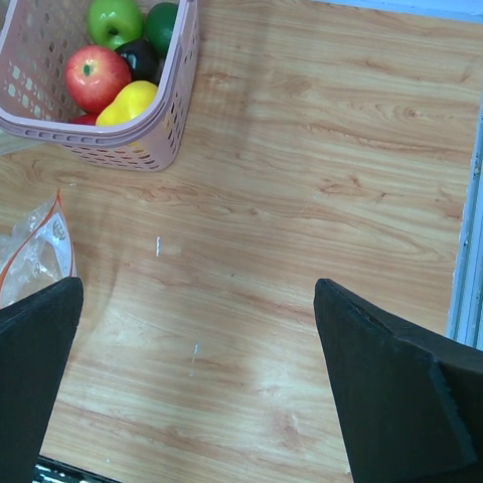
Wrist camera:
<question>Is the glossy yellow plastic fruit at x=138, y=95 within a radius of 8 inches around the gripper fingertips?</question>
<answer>no</answer>
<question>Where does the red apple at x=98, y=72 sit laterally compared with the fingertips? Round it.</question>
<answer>Best guess: 5 inches left.</answer>
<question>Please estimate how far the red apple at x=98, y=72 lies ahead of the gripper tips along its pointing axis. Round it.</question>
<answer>Around 14 inches forward.</answer>
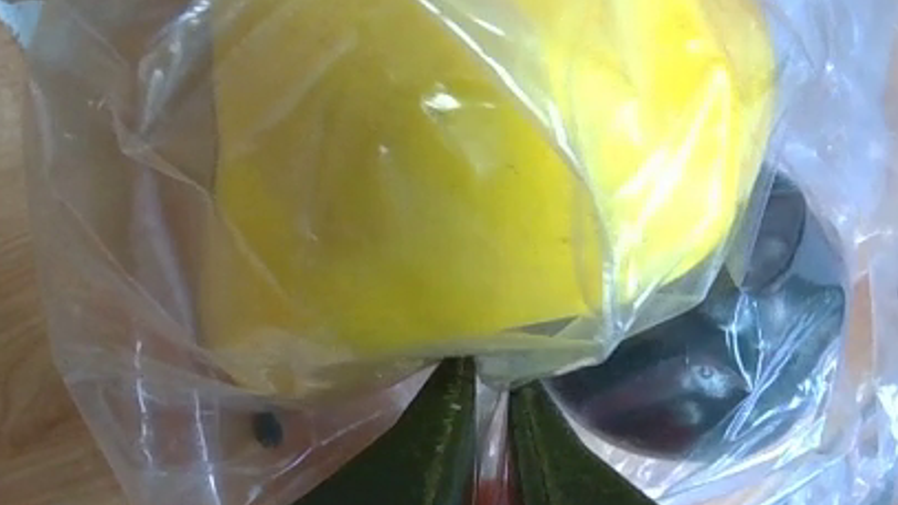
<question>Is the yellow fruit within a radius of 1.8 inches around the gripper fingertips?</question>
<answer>no</answer>
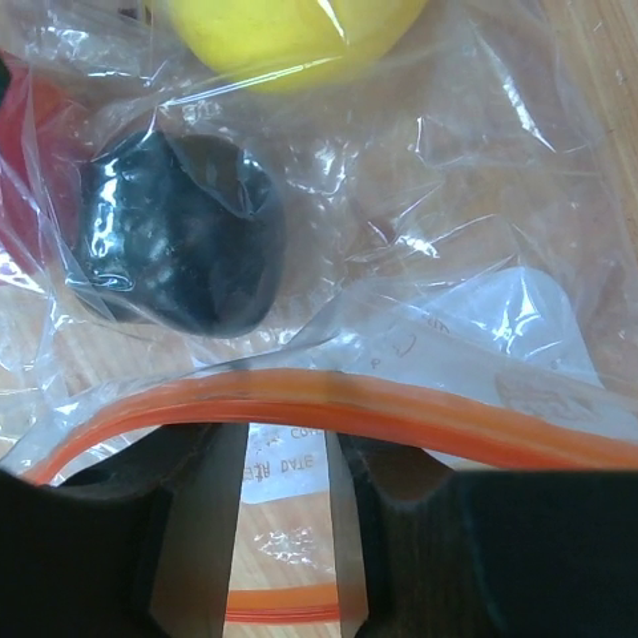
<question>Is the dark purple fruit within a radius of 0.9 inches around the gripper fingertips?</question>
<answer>no</answer>
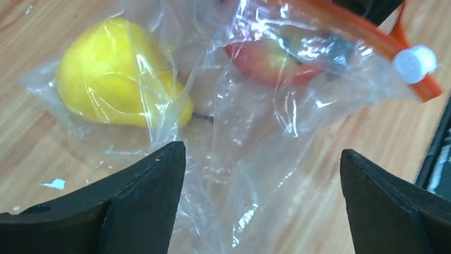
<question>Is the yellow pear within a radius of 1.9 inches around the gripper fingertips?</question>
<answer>no</answer>
